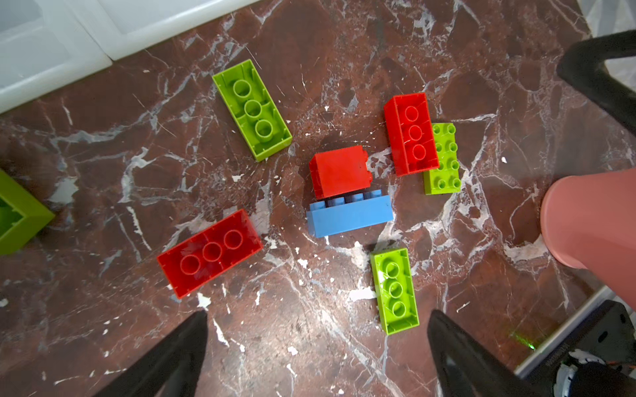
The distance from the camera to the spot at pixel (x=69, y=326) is 16 centimetres.
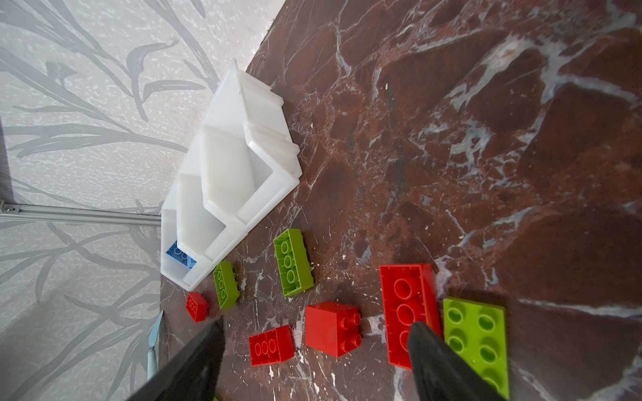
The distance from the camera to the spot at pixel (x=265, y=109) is 29 centimetres.
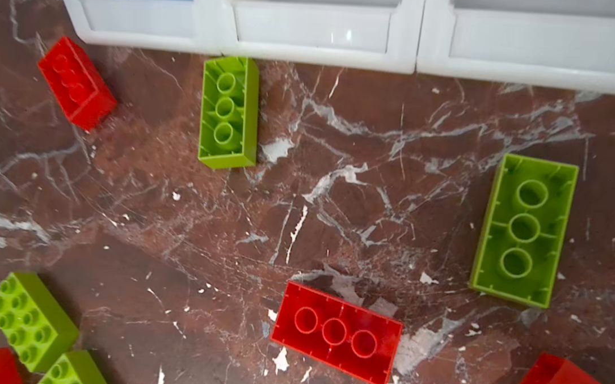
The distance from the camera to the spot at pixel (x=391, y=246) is 22 centimetres.
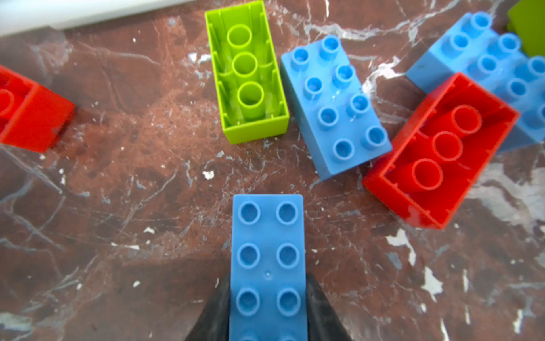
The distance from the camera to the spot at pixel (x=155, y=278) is 10 centimetres.
